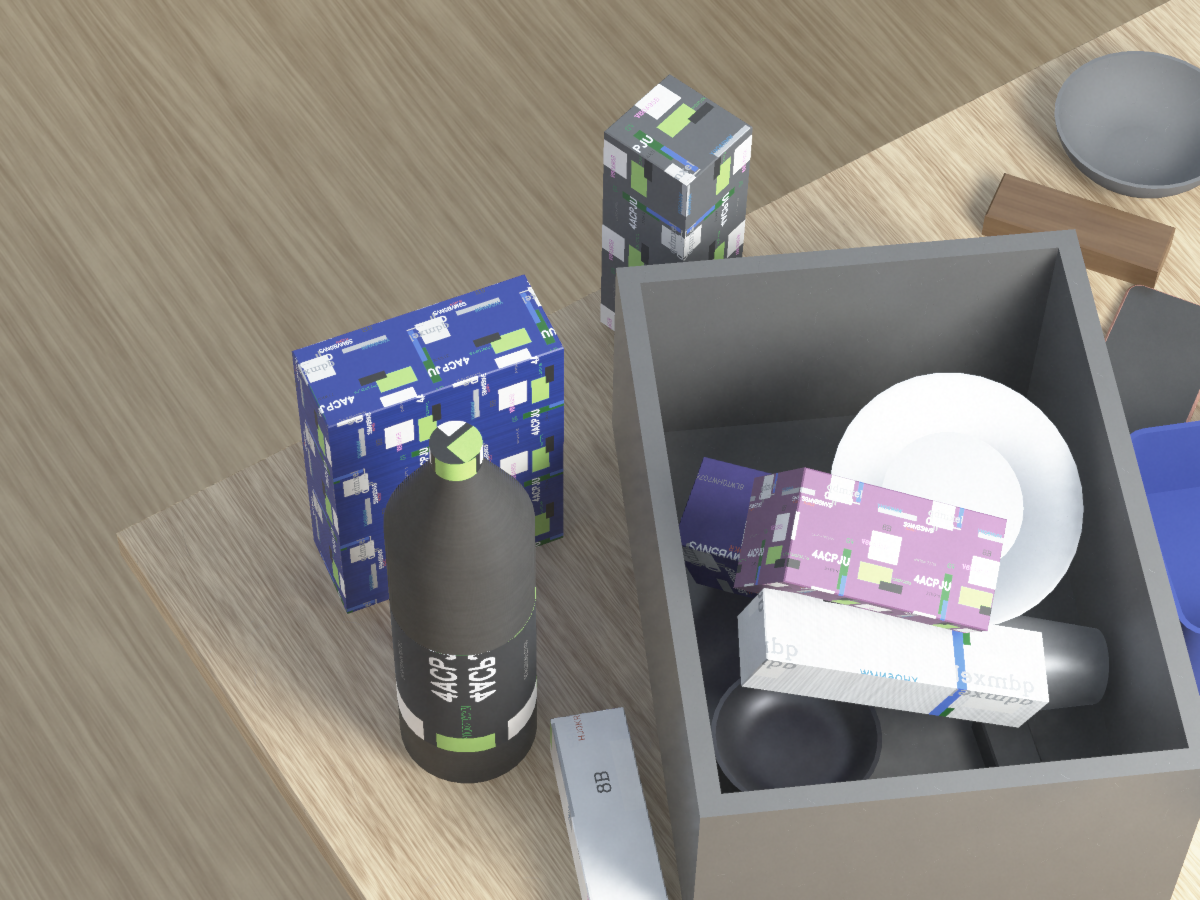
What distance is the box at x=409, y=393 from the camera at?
1.85m
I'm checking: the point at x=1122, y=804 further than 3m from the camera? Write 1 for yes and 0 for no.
0
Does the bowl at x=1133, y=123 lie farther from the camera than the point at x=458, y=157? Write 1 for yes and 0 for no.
0
